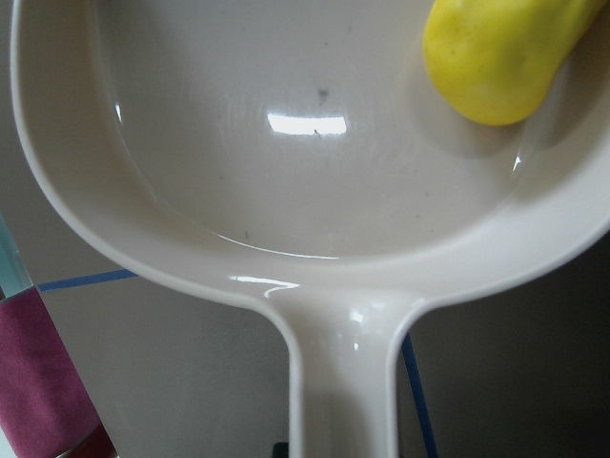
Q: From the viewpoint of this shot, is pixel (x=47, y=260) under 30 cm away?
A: No
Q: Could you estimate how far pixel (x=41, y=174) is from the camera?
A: Approx. 15.5 cm
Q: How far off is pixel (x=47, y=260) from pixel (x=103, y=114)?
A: Approx. 37.8 cm
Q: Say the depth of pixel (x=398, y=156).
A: Approx. 18.5 cm
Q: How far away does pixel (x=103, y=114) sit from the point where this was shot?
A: Approx. 18.8 cm
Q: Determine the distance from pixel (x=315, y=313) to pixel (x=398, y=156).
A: Approx. 8.1 cm
